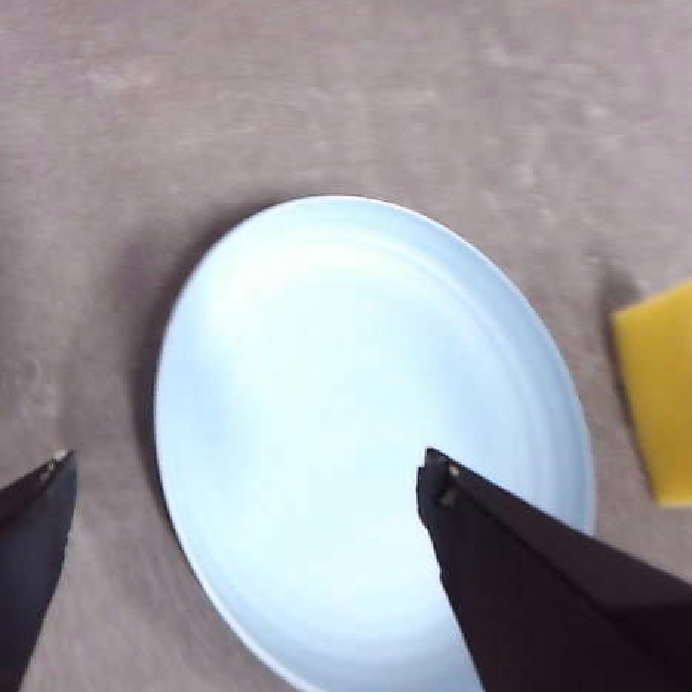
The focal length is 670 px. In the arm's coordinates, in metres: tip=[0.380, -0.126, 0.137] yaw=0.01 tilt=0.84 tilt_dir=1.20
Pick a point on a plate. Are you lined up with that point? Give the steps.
Plate: at (362, 431)
Spot straight below the gripper: (114, 541)
Error right in the picture ≈ 0.106 m
Error up in the picture ≈ 0.050 m
Picture right, in the arm's axes = (cos(yaw), sin(yaw)) = (cos(0.01), sin(0.01)) = (1.000, 0.010)
Picture up, in the arm's axes = (-sin(yaw), cos(yaw)) = (-0.010, 1.000)
Move = error right × picture right + error up × picture up = 0.106 × (1.000, 0.010) + 0.050 × (-0.010, 1.000) = (0.105, 0.051) m
New position = tip + move = (0.380, -0.126) + (0.105, 0.051) = (0.485, -0.075) m
Length of the move = √(0.105² + 0.051²) = 0.117 m
Lined up (within 0.02 m)? 0.117 ≥ 0.02, so no
